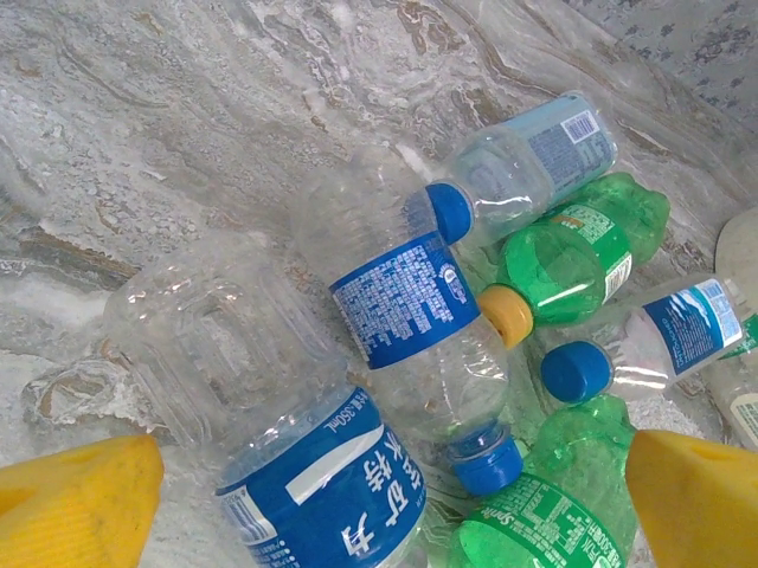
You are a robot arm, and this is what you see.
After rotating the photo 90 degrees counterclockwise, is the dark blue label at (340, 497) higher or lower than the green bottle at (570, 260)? Lower
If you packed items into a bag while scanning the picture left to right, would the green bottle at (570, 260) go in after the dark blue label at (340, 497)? Yes
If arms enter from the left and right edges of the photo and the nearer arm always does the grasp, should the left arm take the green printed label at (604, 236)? No
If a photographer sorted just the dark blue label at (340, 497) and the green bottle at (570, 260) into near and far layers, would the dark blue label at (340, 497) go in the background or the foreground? The foreground
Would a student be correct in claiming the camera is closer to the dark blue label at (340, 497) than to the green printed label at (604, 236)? Yes
